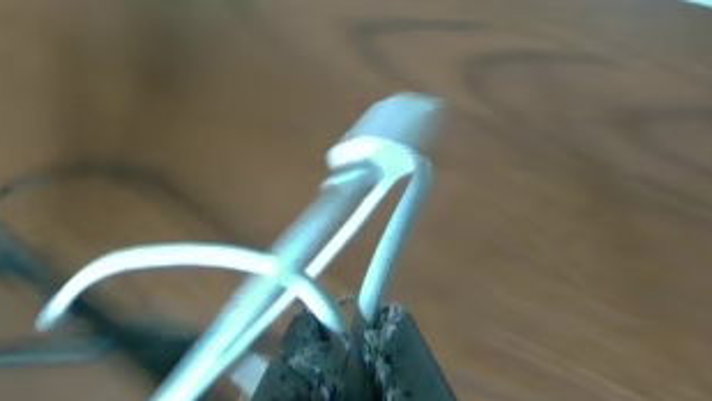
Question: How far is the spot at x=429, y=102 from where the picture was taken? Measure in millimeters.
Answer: Somewhere near 521 mm.

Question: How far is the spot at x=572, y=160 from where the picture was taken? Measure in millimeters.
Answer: Estimated at 484 mm.

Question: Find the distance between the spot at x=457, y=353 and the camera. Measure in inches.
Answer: 17.8 in from the camera.

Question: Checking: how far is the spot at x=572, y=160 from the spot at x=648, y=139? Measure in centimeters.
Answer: It comes to 4.9 cm.

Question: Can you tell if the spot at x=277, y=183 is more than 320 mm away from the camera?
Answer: Yes.

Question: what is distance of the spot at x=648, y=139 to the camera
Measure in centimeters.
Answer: Looks like 47.9 cm.

